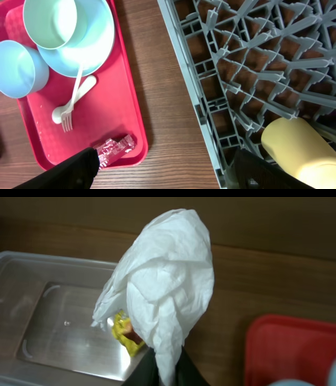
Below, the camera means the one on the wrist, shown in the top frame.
**What distance lies between the rack at (214, 105) and the tips of the gripper?
A: 15.9 inches
B: 49.9 inches
C: 9.0 inches
D: 28.2 inches**
C

